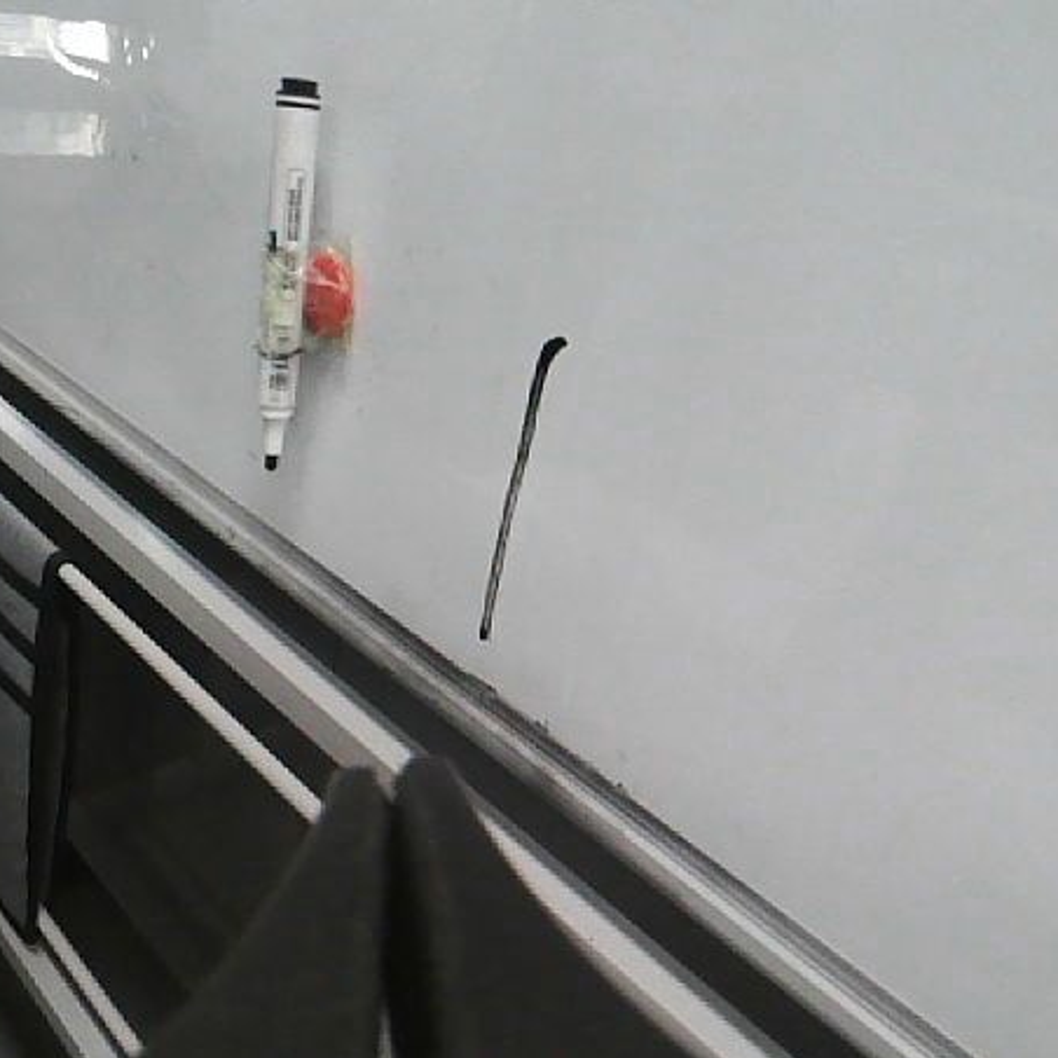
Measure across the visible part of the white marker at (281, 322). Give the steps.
True size: about 13.7 cm
Endpoints: (270, 469), (300, 79)
Size in the image = sqrt((300 - 270)^2 + (469 - 79)^2) = 391 px
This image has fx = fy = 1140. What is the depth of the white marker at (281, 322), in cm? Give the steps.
Depth = focal length * true size / size in the image = 1140 * 13.7 / 391 = 39.9 cm
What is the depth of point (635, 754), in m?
0.35
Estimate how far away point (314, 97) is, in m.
0.39
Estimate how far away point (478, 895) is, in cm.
8.5
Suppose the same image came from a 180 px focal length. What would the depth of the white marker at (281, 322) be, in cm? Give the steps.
Depth = focal length * true size / size in the image = 180 * 13.7 / 391 = 6.3 cm
